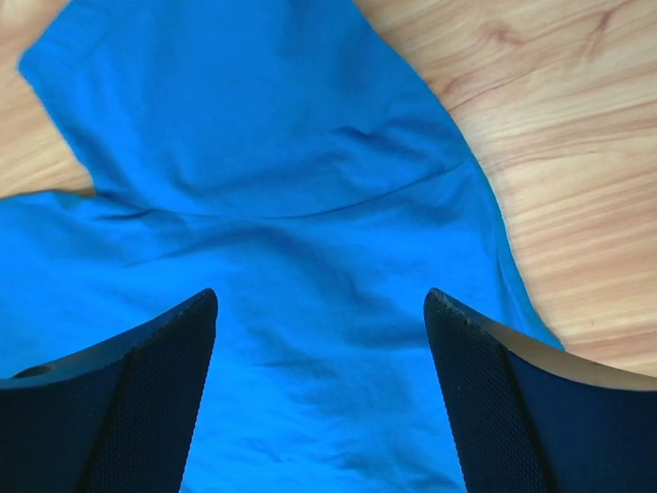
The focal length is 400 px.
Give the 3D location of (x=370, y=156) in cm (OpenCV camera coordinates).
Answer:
(2.3, -4.4, 19.8)

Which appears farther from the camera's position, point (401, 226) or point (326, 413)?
point (326, 413)

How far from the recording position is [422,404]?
10.61 inches

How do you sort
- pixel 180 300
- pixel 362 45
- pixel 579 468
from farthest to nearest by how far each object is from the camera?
pixel 180 300 → pixel 362 45 → pixel 579 468

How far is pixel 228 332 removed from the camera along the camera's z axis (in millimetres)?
262

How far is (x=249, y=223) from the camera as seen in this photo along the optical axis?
0.737 ft

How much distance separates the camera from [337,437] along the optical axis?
296 millimetres

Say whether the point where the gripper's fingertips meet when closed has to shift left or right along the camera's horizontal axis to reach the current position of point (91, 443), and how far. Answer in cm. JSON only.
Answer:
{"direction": "left", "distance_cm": 4.0}

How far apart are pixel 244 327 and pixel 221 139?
12.0cm

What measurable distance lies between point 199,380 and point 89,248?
0.541ft

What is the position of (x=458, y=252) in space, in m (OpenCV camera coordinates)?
(0.072, 0.004, 0.214)

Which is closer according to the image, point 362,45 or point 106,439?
point 106,439

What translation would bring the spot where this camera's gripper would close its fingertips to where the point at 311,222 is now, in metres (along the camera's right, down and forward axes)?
(-0.006, -0.033, 0.071)

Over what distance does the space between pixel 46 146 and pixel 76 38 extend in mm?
66

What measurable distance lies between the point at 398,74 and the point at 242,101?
76mm

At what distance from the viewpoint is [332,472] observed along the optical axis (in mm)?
316

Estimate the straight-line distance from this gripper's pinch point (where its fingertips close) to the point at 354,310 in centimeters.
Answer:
9.6

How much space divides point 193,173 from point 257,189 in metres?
0.036

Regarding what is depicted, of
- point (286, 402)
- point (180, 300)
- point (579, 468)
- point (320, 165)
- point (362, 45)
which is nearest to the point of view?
point (579, 468)

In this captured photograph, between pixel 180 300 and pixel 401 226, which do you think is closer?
pixel 401 226

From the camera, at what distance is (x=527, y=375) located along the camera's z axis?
3.00 inches

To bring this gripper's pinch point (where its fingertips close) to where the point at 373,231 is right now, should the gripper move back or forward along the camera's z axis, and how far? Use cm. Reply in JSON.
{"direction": "forward", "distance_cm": 6.8}

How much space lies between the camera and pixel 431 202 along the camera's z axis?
20.4 centimetres

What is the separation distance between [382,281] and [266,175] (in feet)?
0.291

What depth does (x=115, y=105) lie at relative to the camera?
0.204 m

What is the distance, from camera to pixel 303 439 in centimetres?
30.2

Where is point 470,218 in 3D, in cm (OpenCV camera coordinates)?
(7.5, -1.4, 20.4)
